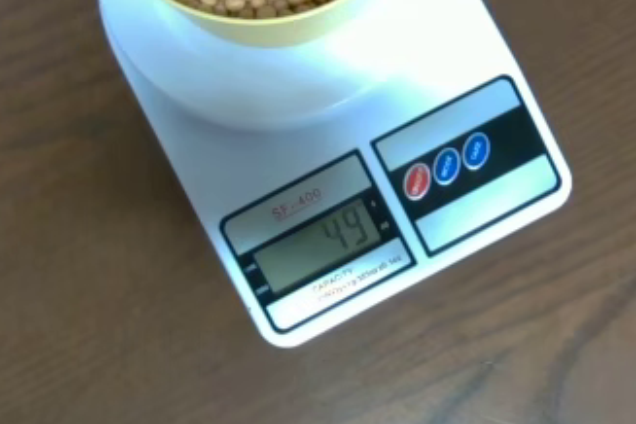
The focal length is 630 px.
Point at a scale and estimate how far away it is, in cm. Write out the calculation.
Pixel: (349, 197)
Opposite edges: (171, 165), (484, 3)
Size in the image = √((484 − 171)² + (165 − 3)²) = 352 px
True size ≈ 15.1 cm
Distance from the camera = focal length × true size ÷ size in the image = 630 × 15.1 ÷ 352 = 27.0 cm
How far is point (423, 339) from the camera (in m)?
0.286
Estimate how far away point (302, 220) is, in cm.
26.8
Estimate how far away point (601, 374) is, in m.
0.285
